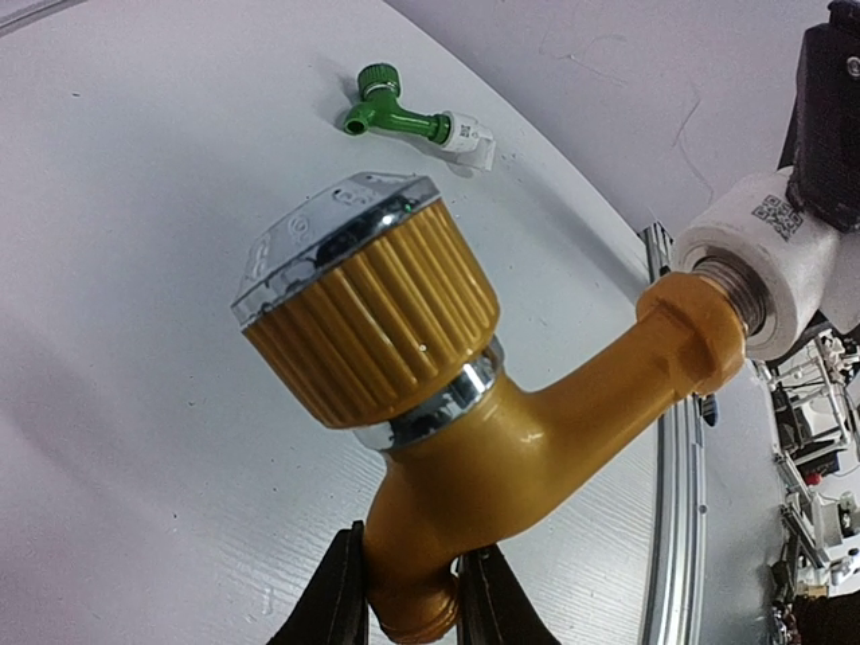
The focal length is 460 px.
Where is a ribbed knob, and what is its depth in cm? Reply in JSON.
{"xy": [368, 341], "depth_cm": 5.9}
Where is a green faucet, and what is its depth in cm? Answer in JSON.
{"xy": [378, 110], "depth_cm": 36.2}
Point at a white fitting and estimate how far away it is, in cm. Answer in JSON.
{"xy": [789, 247], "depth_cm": 7.2}
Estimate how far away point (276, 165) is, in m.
0.30
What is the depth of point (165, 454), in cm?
18.2
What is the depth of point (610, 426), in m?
0.08
